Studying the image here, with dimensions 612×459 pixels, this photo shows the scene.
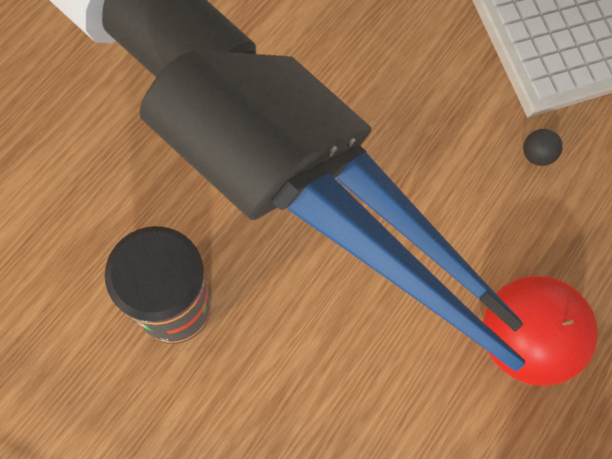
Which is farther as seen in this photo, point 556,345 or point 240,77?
point 556,345

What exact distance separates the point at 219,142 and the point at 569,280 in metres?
0.384

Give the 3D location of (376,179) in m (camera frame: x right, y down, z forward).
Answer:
(0.034, -0.024, 0.302)

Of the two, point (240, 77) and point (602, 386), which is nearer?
point (240, 77)

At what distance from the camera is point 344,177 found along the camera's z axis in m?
0.304

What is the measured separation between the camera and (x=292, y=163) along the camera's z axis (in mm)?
219

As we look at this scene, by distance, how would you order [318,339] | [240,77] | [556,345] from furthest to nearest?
[318,339] → [556,345] → [240,77]

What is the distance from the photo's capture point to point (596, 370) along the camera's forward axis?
19.28 inches

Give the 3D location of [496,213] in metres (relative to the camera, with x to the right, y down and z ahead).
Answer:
(0.158, -0.013, 0.517)

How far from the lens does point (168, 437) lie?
44.1 cm

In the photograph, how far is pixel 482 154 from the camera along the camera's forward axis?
0.530 metres

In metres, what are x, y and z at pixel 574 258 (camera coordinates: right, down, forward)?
(0.221, 0.024, 0.513)

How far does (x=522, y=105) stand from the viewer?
0.544 m

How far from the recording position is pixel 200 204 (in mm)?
490

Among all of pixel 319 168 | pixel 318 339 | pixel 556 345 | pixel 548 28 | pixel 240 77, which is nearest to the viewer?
pixel 240 77

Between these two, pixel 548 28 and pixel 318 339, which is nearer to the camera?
pixel 318 339

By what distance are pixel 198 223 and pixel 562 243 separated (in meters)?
0.298

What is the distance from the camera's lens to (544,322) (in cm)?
42.1

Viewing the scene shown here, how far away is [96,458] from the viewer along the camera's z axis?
1.417 feet

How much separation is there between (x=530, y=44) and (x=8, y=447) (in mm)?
520

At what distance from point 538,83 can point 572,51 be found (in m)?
0.048

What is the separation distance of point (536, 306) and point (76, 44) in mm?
413

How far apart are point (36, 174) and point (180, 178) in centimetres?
10.9
